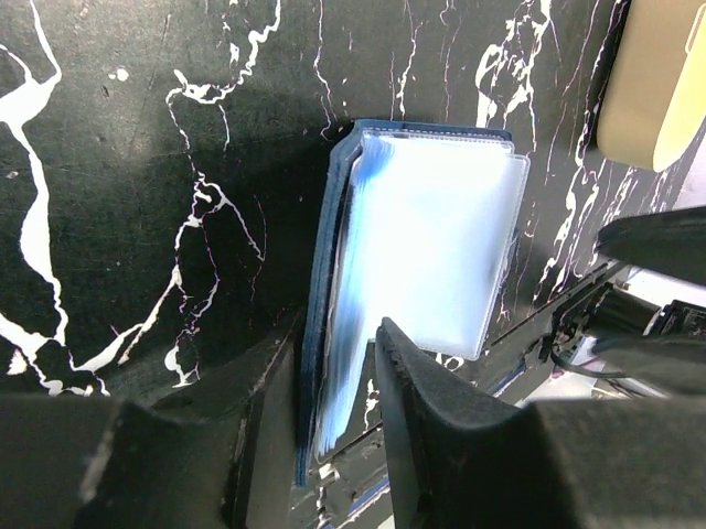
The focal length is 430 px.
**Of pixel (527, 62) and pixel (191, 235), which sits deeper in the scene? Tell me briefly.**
Between pixel (527, 62) and pixel (191, 235), the greater distance from the camera belongs to pixel (527, 62).

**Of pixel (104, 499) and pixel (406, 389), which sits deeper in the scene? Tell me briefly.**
Between pixel (104, 499) and pixel (406, 389), the greater distance from the camera belongs to pixel (406, 389).

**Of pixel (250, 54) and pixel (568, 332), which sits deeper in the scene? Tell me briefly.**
Between pixel (250, 54) and pixel (568, 332), the greater distance from the camera belongs to pixel (568, 332).

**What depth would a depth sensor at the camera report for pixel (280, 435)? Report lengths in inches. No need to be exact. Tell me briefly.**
Measured from the camera, pixel (280, 435) is 4 inches away.

